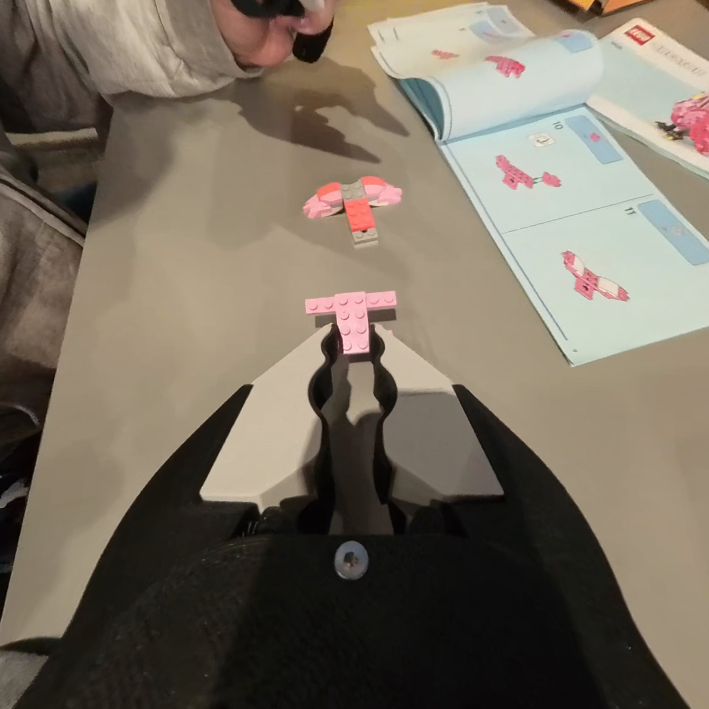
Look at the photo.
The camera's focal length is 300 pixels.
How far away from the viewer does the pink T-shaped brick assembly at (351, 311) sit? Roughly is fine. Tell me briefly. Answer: The pink T-shaped brick assembly at (351, 311) sits about 15 centimetres away.
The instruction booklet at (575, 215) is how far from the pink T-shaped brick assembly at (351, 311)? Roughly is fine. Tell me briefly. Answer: They're about 17 centimetres apart.
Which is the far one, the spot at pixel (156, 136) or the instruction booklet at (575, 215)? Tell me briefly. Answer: I think the spot at pixel (156, 136).
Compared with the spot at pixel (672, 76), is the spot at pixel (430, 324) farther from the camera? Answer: No
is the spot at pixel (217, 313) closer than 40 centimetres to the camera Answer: Yes
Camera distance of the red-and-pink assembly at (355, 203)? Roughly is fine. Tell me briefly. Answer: About 20 centimetres from the camera.
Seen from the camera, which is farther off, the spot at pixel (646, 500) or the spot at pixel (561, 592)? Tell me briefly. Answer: The spot at pixel (646, 500) is further away.
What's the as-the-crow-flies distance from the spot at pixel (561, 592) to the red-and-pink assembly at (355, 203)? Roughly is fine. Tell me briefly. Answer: About 21 centimetres.
